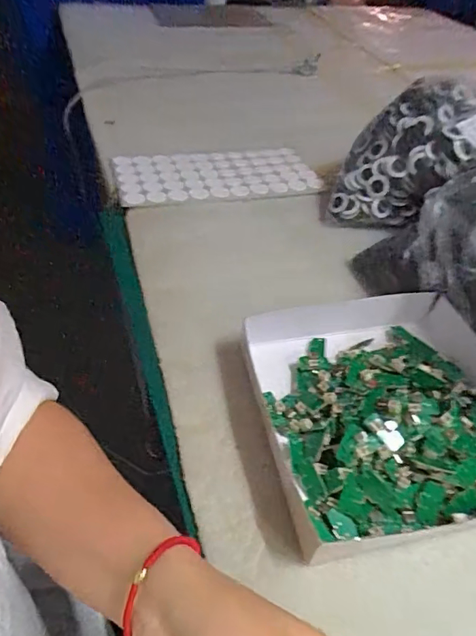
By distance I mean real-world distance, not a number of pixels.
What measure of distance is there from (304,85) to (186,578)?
0.98 m

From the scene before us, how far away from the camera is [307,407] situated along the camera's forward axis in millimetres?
400

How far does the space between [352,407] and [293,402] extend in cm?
5.1

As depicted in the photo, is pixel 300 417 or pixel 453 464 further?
pixel 300 417

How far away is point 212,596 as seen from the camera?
232mm

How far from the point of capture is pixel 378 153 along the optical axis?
0.58m

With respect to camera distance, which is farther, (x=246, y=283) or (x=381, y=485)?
(x=246, y=283)

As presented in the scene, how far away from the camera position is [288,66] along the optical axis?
1050mm

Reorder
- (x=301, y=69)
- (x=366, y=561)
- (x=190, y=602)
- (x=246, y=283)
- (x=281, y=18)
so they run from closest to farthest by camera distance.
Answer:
(x=190, y=602)
(x=366, y=561)
(x=246, y=283)
(x=301, y=69)
(x=281, y=18)

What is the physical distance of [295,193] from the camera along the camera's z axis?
65.3 cm

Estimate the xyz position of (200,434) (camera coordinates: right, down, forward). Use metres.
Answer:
(-0.032, 0.099, 0.399)

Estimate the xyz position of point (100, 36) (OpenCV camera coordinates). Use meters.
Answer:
(-0.261, -0.536, 0.898)

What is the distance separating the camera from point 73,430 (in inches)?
14.25

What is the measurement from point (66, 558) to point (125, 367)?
18.2 cm

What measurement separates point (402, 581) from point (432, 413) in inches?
4.88

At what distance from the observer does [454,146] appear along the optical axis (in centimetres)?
53.5

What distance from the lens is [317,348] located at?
1.517ft

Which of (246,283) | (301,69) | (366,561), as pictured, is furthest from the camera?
(301,69)

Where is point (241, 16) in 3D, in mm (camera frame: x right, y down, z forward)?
(8, -830, 1299)

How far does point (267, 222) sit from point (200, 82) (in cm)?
51.0

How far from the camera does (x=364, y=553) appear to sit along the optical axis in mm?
333

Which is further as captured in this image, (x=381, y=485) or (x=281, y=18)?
(x=281, y=18)

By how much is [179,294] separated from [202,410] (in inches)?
6.66
